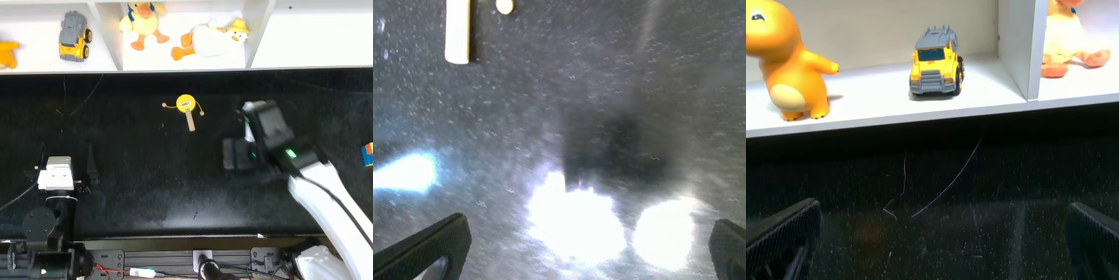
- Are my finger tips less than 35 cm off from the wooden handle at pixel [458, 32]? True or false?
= true
